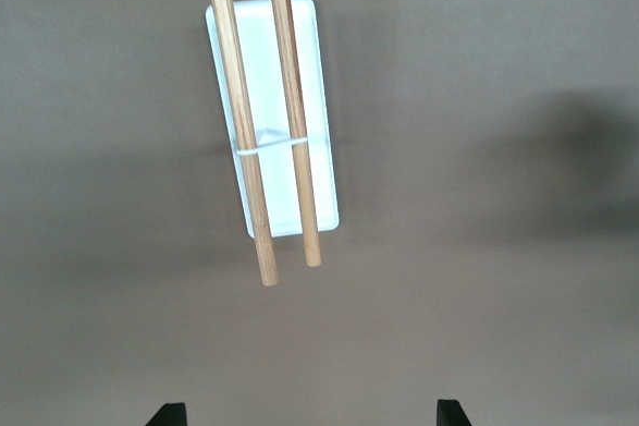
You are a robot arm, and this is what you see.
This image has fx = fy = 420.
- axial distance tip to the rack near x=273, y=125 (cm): 29.9
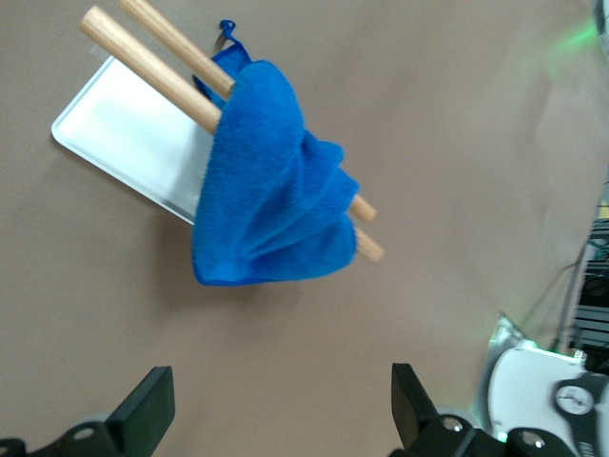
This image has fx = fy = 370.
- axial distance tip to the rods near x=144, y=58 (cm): 4.5
